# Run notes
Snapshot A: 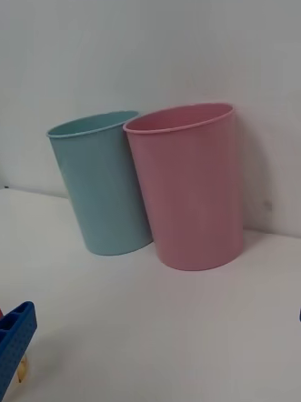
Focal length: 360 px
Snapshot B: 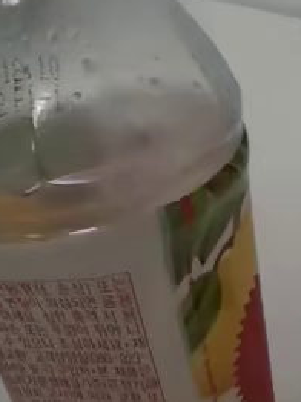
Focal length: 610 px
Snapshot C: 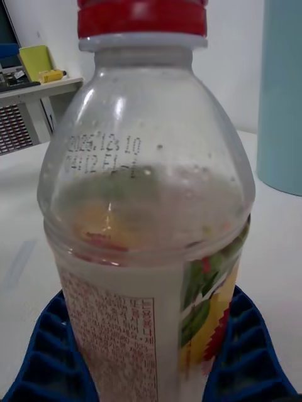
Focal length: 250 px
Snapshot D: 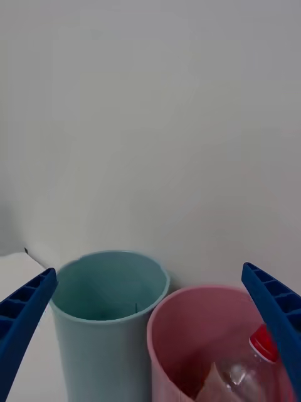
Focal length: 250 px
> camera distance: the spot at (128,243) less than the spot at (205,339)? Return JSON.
{"estimate": false}
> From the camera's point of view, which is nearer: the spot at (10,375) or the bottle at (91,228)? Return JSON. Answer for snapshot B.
{"estimate": "bottle at (91,228)"}
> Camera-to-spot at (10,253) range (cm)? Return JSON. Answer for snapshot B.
{"estimate_cm": 10}
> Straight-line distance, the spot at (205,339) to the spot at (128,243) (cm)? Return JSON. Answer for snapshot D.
{"estimate_cm": 20}
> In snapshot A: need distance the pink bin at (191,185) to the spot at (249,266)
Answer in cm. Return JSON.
{"estimate_cm": 15}
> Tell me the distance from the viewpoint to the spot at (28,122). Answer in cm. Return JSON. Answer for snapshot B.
{"estimate_cm": 10}
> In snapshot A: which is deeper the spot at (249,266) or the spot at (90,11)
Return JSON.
{"estimate": "spot at (90,11)"}
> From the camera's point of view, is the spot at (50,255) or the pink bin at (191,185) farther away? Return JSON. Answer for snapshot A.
{"estimate": "spot at (50,255)"}
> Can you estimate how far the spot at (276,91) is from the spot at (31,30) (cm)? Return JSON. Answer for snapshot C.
{"estimate_cm": 219}
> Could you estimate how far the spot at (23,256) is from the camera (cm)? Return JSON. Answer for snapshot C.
{"estimate_cm": 30}
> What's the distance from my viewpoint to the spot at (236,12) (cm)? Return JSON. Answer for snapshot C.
{"estimate_cm": 46}
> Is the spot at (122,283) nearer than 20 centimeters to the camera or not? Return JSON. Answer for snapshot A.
{"estimate": false}
